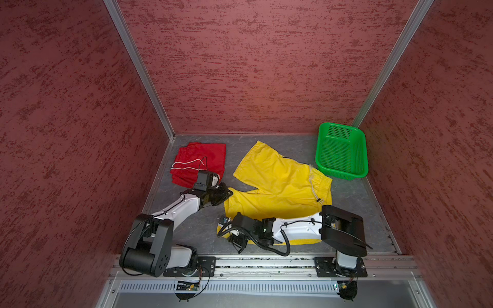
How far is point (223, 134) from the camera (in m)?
1.263
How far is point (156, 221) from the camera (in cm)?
47.1
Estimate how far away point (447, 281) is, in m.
0.640
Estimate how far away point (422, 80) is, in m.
0.747
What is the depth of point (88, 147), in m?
0.636
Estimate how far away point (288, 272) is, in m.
0.743
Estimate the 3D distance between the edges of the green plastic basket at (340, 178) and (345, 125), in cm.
38.0
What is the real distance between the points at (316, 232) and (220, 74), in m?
0.826
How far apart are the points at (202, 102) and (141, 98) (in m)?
0.304
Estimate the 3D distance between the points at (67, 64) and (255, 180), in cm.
84.4
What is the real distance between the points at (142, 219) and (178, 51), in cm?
76.0
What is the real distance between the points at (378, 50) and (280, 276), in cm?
108.6
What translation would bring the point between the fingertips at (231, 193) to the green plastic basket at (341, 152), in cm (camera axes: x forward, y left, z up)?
23.4, -64.7, 19.8
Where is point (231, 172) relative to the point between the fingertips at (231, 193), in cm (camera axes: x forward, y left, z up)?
12.8, 1.6, 8.8
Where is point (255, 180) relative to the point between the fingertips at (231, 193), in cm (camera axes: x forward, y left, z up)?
11.0, -11.5, 4.6
